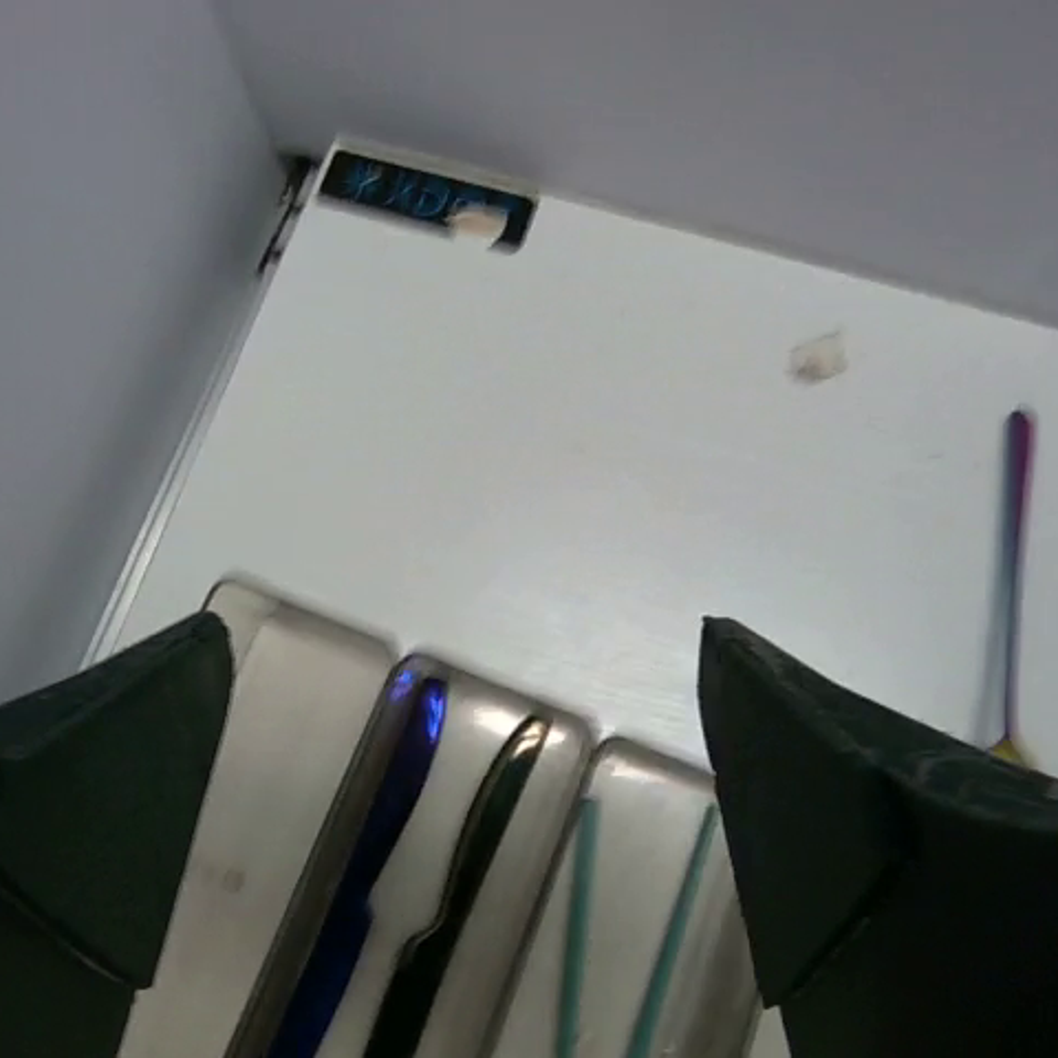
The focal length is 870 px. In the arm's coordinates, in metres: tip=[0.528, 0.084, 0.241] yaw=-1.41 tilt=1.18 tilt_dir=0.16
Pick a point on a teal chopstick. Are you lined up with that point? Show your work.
Teal chopstick: pixel (664, 957)
Going straight down, the gripper lands at: (487, 732)
Error right in the image: about 0.072 m
Error up in the image: about -0.089 m
Image right, in the arm's axes = (cos(yaw), sin(yaw)) = (cos(-1.41), sin(-1.41)) = (0.160, -0.987)
Image up, in the arm's axes = (-sin(yaw), cos(yaw)) = (0.987, 0.160)
Move = error right * image right + error up * image up = 0.072 * (0.160, -0.987) + (-0.089) * (0.987, 0.160) = (-0.076, -0.085) m
Target = tip + move = (0.528, 0.084) + (-0.076, -0.085) = (0.452, -0.001) m
Length of the move = sqrt((-0.076)^2 + (-0.085)^2) = 0.114 m
Lined up (within 0.02 m)? 0.114 >= 0.02, so no
